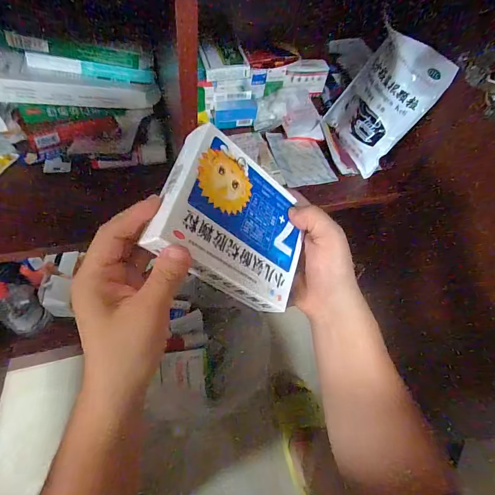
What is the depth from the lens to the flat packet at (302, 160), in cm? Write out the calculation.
Opposite edges: (266, 133), (338, 180)
Actual span across the view ≈ 16.1 cm
Apparent span = sqrt((338 - 266)^2 + (180 - 133)^2) = 86 px
Focal length ≈ 340 px
Distance = focal length * actual span / apparent span = 340 * 16.1 / 86 = 63.7 cm
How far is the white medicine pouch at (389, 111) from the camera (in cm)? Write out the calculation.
Opposite edges: (427, 44), (338, 171)
Actual span across the view ≈ 27.3 cm
Apparent span = sqrt((427 - 338)^2 + (171 - 44)^2) = 155 px
Distance = focal length * actual span / apparent span = 340 * 27.3 / 155 = 59.9 cm
